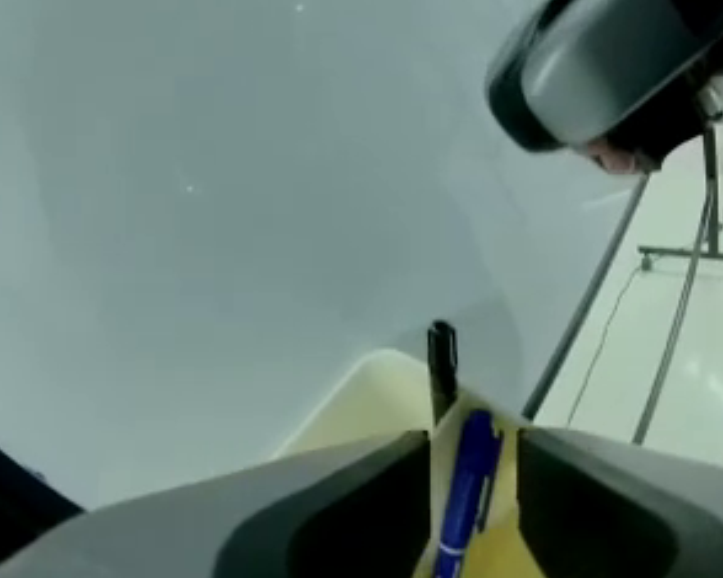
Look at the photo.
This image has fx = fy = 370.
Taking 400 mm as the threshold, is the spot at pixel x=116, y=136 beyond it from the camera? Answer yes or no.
no
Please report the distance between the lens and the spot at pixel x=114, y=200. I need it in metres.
0.191
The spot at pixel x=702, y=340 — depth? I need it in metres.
1.559
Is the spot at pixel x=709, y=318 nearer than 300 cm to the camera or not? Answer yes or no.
yes
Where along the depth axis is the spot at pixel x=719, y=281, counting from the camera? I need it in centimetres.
160.6
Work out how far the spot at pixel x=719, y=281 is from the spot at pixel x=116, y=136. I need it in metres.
2.694
